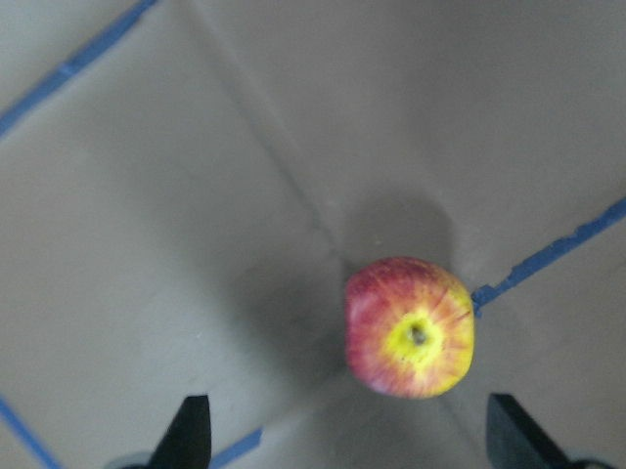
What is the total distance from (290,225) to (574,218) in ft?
0.54

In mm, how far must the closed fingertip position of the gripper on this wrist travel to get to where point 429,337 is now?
59

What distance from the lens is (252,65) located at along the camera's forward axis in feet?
0.81

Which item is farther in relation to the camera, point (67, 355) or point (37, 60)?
point (67, 355)

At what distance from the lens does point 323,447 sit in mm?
285

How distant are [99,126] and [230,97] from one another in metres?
0.08

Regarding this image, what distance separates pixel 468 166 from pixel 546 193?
0.157 ft

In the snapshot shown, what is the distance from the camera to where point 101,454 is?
0.29 metres

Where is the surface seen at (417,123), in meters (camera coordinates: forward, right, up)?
(0.252, 0.056, 0.061)

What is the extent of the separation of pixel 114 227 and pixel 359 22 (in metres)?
0.18

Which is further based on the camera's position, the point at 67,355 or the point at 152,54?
the point at 67,355

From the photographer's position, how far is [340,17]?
0.795 feet

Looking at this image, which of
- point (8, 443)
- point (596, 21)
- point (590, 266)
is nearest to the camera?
point (596, 21)

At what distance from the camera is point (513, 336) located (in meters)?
0.27

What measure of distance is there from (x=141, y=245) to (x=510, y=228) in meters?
0.21

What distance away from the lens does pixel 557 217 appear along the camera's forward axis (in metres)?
0.26

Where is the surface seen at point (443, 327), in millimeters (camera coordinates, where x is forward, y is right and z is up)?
(204, 57, -42)

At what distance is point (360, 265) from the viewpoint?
0.27 m

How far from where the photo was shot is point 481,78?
0.25m

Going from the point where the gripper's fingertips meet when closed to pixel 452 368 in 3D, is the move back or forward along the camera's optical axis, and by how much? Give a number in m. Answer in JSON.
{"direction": "forward", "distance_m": 0.046}

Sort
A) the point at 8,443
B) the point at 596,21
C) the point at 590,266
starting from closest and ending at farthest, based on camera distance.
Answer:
1. the point at 596,21
2. the point at 590,266
3. the point at 8,443

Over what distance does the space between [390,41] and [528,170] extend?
0.10m

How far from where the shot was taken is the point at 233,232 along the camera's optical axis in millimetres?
263

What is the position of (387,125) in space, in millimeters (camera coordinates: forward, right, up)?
(252, 39, 60)

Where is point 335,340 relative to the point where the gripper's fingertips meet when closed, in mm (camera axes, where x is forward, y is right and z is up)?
(113, -1, -6)

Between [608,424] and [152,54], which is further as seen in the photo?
[608,424]

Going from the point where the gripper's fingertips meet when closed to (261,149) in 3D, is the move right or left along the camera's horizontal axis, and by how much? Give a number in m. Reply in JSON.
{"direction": "left", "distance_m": 0.043}
